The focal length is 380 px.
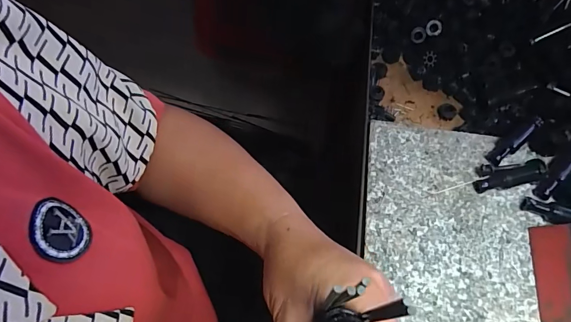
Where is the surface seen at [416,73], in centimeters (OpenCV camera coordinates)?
(16.0, -10.6, 45.1)

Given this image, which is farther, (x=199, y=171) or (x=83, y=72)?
(x=199, y=171)

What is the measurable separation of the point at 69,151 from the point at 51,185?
28mm

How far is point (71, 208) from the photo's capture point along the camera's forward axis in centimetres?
23.5

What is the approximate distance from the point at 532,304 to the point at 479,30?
0.310m

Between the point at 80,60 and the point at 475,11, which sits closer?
the point at 80,60

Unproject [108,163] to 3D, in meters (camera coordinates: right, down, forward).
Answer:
(-0.130, 0.001, 0.286)

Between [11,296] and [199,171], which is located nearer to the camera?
[11,296]

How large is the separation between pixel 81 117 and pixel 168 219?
10.26 inches

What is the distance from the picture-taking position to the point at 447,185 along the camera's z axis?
0.362m

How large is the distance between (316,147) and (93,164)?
1.117 metres

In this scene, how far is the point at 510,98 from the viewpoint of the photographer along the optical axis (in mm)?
410

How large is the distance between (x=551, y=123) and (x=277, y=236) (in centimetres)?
33.9

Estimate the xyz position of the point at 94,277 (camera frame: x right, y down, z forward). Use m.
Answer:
(-0.113, 0.069, 0.231)

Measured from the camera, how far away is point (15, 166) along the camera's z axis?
0.210m

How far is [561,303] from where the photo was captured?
0.304 m

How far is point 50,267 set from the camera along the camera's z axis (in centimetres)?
21.1

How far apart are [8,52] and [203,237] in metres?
0.317

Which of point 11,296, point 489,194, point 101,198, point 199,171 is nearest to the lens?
point 11,296

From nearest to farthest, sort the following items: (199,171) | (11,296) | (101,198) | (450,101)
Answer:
(11,296) < (101,198) < (199,171) < (450,101)

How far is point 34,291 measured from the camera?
0.197 metres

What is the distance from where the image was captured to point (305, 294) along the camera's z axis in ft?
0.682

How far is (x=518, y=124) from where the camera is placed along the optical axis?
39.1 cm
